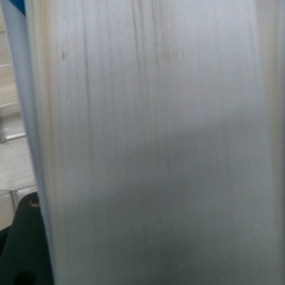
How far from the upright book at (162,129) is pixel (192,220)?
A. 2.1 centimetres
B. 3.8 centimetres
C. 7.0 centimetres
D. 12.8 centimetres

A. 2.1 centimetres

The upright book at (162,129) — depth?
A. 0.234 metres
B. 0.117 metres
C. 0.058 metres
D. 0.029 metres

C. 0.058 metres

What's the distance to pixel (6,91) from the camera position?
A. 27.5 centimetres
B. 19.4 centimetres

A. 27.5 centimetres

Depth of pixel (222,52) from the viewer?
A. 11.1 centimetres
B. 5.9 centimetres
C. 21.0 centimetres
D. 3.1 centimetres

B. 5.9 centimetres

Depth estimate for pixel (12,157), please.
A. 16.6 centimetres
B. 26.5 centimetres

B. 26.5 centimetres

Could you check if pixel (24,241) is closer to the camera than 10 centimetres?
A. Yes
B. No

A. Yes

